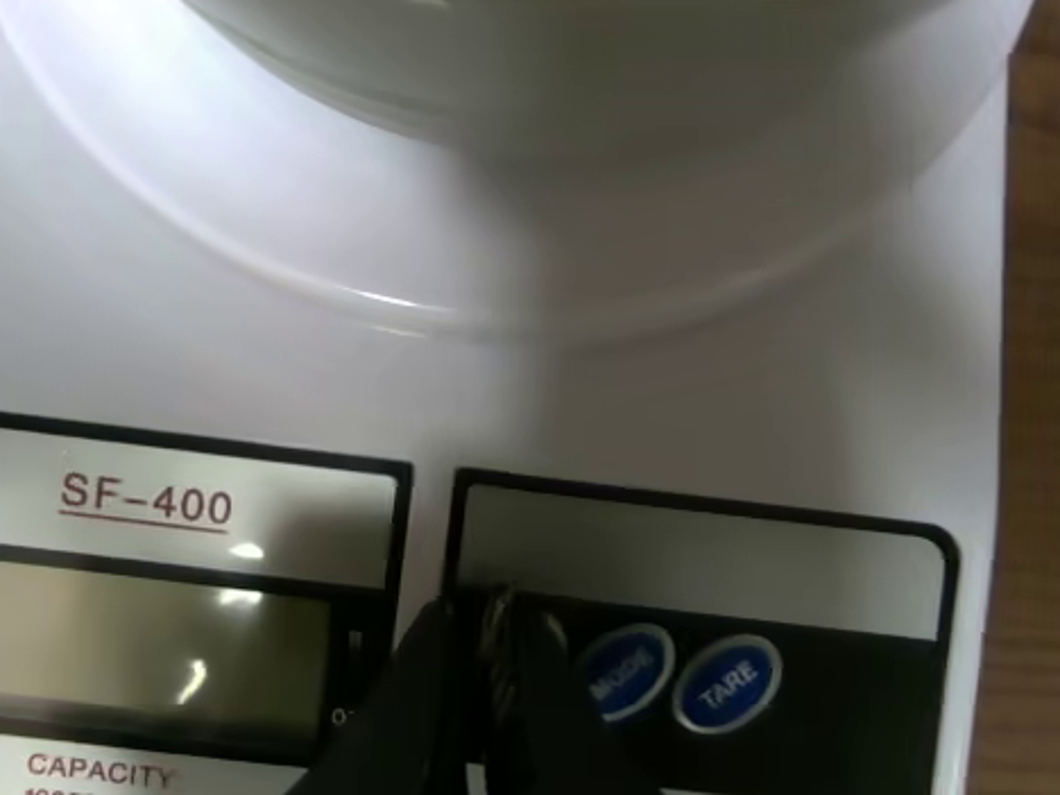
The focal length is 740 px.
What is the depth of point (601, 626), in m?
0.097
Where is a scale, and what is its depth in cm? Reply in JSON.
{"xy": [300, 386], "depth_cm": 9.7}
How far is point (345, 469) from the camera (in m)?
0.096
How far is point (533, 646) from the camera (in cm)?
7.9
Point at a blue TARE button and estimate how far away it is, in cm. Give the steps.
Pixel: (728, 685)
Opposite edges: (686, 726), (769, 642)
Apparent span = √((769 - 686)² + (726 - 642)²) = 118 px
True span ≈ 1.6 cm
Distance from the camera = focal length · true span / apparent span = 740 · 1.6 / 118 = 10.0 cm
